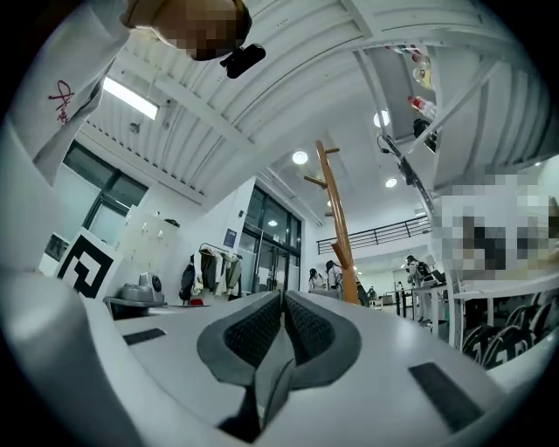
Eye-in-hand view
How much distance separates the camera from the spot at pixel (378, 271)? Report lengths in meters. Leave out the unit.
4.80
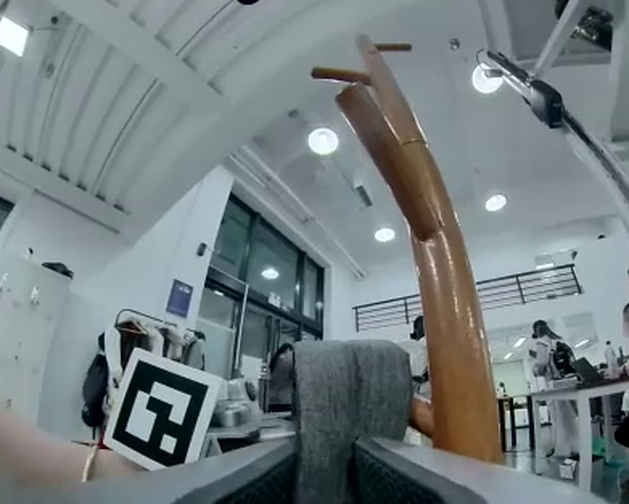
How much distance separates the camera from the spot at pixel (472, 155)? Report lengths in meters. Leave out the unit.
4.13
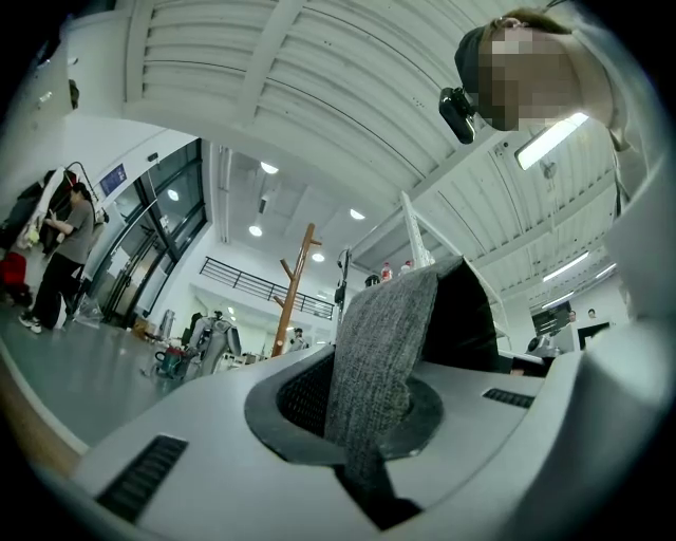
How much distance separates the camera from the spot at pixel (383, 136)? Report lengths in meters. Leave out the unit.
1.22
